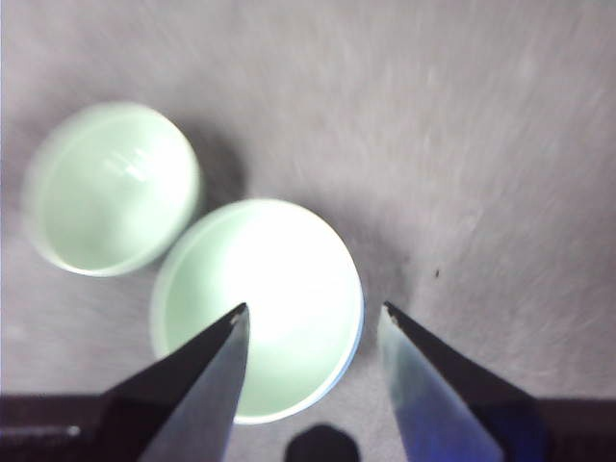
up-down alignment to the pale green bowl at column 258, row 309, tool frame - 105 mm down
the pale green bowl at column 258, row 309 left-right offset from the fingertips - 43 mm to the left
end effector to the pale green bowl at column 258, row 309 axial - 173 mm
